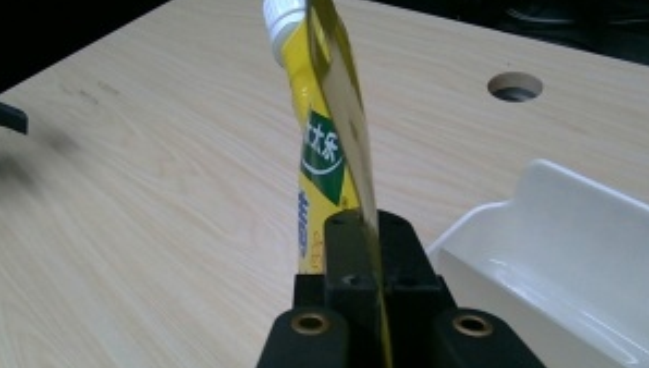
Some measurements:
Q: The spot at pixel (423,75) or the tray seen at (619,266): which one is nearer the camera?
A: the tray seen at (619,266)
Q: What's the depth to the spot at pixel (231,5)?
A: 27.5 inches.
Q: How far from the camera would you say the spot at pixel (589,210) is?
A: It's about 9.8 inches away.
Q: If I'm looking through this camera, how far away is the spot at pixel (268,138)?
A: That's 18.2 inches.
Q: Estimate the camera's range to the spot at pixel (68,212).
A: The spot at pixel (68,212) sits about 17.2 inches away.
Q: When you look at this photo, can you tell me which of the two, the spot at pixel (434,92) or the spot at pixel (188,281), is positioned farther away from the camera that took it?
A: The spot at pixel (434,92) lies farther out.
